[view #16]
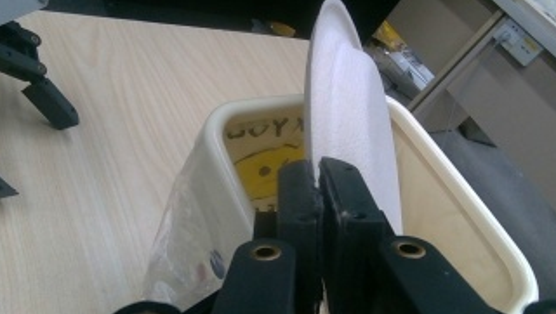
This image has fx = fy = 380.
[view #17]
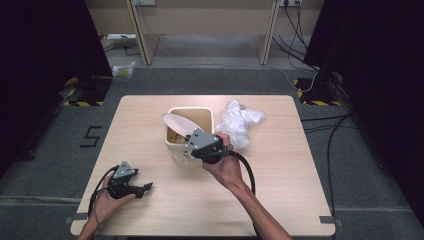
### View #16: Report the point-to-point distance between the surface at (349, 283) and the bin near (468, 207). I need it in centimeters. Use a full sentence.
A string stretched from the surface at (349, 283) to the bin near (468, 207) would measure 18.1 centimeters.

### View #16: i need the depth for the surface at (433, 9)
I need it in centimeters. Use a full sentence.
The depth of the surface at (433, 9) is 148.7 centimeters.

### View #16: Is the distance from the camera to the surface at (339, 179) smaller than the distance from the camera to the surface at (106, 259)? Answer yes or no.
yes

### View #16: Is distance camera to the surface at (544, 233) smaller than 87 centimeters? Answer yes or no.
no

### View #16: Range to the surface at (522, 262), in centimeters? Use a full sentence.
The z-distance from the camera to the surface at (522, 262) is 20.8 centimeters.

